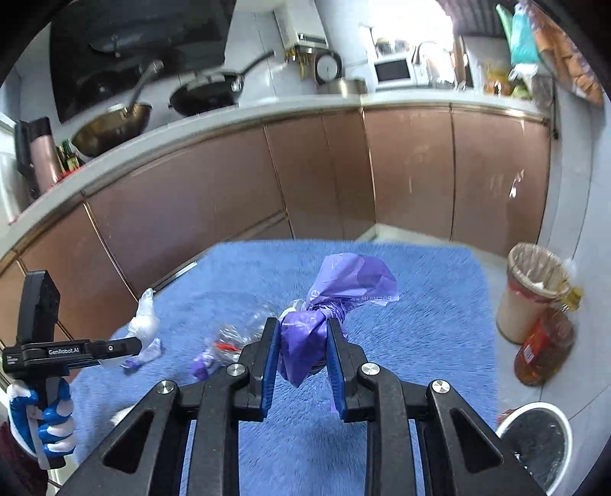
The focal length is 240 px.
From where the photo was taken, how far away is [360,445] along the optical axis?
16.1cm

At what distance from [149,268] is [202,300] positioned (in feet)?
0.913

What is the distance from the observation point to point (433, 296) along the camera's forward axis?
0.286 meters

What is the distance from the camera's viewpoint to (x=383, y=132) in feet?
3.136

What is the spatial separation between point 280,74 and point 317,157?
0.918 metres

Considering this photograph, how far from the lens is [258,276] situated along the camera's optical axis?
0.420 metres

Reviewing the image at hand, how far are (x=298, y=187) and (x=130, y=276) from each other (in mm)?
637

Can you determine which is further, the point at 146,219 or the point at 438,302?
the point at 146,219

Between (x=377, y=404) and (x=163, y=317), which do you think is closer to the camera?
(x=377, y=404)

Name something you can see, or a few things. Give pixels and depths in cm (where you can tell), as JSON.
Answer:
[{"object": "lined waste bucket", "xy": [531, 294]}, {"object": "white trash bin", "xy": [539, 439]}, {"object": "knotted purple bag", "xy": [336, 301], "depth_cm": 14.5}, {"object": "microwave", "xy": [393, 71]}]

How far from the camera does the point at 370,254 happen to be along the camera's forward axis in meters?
0.393

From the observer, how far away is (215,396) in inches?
2.54

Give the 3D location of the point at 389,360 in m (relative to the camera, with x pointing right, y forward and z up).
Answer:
(0.097, 0.230, -0.104)

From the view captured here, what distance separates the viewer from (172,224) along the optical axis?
55.8 cm

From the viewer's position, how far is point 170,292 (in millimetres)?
447

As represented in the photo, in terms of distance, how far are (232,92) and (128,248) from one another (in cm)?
70.4

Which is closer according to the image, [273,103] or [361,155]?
[273,103]

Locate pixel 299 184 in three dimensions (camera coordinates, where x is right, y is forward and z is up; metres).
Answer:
(-0.009, 0.834, 0.299)
